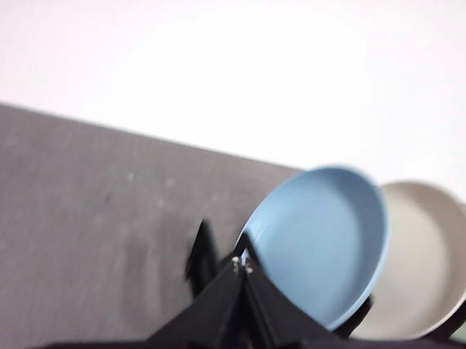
Q1. What distance separates the blue plate at column 318, row 231 from the camera? Answer in a sentence.
A1. In camera coordinates, the blue plate at column 318, row 231 has a depth of 43.0 centimeters.

Q2. Relative to my fingertips, how far to the side is the blue plate at column 318, row 231? Answer in a sentence.
A2. To line the gripper up with the blue plate at column 318, row 231, it needs to move 8.9 centimeters to the right.

